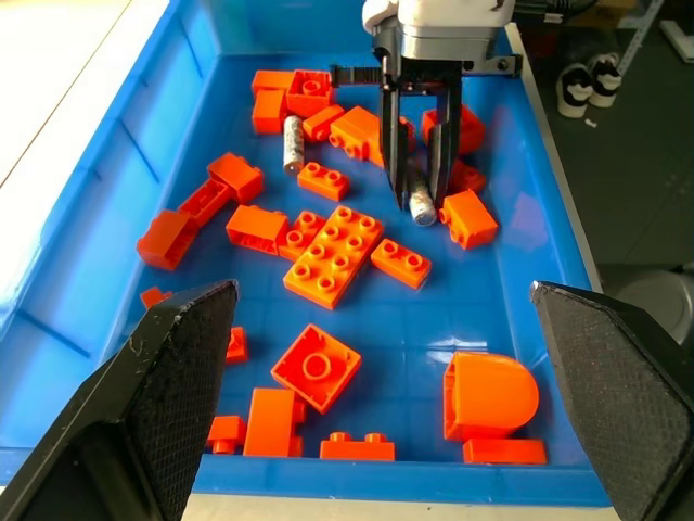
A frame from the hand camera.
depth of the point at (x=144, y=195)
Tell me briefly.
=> 9.4in from the camera.
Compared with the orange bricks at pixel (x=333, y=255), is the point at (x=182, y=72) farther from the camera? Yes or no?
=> yes
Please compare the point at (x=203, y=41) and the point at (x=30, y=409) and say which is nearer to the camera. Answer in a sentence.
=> The point at (x=30, y=409) is closer to the camera.
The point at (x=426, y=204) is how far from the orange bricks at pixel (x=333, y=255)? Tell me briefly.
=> approx 2.4in
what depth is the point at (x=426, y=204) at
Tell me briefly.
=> Roughly 9.5in.
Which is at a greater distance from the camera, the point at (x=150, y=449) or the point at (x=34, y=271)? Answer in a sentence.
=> The point at (x=34, y=271) is farther.
